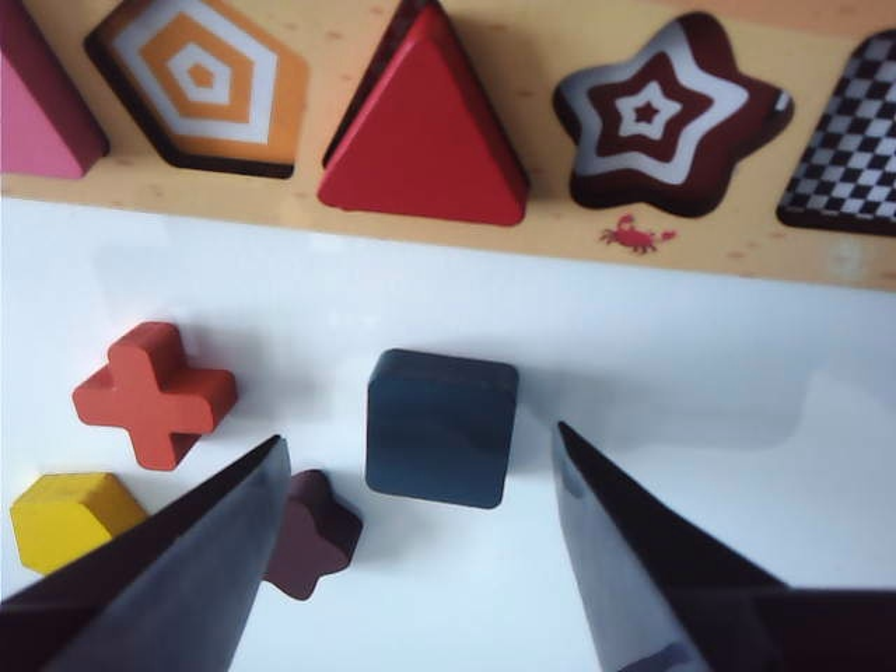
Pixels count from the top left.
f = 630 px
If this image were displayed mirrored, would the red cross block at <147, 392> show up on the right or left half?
right
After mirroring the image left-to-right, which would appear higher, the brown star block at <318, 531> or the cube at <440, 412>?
the cube
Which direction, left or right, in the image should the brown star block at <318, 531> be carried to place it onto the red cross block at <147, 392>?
left
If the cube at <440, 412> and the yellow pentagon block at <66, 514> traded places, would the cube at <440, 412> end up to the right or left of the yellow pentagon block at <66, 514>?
left
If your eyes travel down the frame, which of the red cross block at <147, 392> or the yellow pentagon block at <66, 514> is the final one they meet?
the yellow pentagon block
